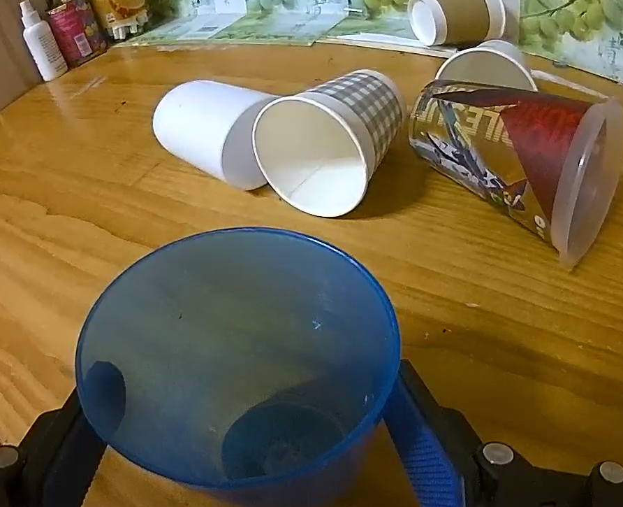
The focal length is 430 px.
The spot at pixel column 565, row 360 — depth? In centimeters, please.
roughly 17.1 centimeters

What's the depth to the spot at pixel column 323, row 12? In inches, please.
roughly 19.1 inches

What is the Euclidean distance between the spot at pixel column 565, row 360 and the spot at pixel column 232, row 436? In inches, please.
roughly 5.9 inches

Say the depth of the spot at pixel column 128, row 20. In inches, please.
roughly 20.8 inches

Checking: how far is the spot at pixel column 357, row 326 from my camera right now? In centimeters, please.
roughly 11.0 centimeters

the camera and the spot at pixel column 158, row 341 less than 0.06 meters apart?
no

